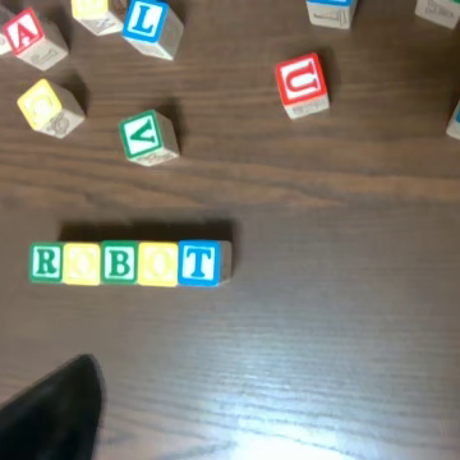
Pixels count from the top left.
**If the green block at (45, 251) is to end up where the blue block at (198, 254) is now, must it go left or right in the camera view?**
Right.

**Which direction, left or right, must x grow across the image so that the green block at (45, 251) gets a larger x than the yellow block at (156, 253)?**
Left.

